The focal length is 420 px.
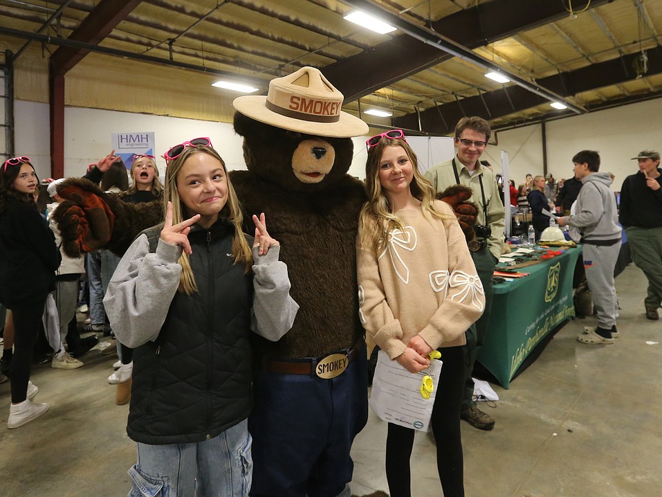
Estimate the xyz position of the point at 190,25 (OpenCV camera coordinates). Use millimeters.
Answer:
(-2187, -3461, 6321)

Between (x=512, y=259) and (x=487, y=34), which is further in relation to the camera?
(x=487, y=34)

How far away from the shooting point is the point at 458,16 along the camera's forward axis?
6.53m

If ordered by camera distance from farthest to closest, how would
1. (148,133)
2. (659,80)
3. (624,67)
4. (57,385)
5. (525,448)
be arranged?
(659,80) > (624,67) > (148,133) > (57,385) > (525,448)

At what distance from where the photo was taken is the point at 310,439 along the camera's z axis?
129cm

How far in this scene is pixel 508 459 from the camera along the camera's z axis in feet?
7.00

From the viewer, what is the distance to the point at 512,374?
304 centimetres

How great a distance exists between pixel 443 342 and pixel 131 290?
1.00m

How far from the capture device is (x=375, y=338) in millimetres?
1363

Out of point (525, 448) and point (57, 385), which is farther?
point (57, 385)

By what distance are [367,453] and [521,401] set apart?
117cm

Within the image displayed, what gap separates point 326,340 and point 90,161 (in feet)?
24.5

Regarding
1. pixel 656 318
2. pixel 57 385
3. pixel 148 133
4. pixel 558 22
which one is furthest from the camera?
pixel 558 22

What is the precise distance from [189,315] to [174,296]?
66mm

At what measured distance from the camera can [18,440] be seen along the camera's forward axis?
89.1 inches

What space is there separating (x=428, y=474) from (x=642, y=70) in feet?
31.7

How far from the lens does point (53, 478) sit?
76.8 inches

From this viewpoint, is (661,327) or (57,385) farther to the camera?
(661,327)

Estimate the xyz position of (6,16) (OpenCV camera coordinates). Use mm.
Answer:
(-4642, -3319, 5645)

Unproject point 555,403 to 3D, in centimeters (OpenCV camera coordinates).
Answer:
(142, 98, 274)

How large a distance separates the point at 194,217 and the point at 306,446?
0.78 m

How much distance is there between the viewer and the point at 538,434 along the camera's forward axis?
2377 millimetres

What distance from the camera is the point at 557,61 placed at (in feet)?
31.4
